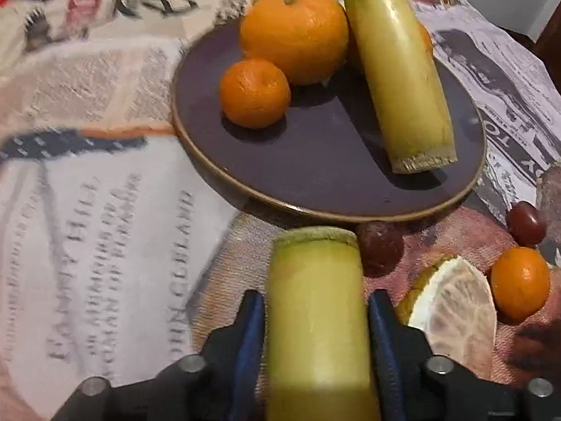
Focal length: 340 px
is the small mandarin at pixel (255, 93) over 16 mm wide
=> yes
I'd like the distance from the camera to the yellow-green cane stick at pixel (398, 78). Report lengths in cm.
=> about 15.3 cm
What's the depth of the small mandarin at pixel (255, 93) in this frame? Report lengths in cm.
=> about 15.7 cm
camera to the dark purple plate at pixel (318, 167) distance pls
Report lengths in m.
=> about 0.172 m
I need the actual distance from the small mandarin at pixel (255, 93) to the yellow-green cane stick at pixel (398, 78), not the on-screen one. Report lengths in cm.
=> about 7.0 cm
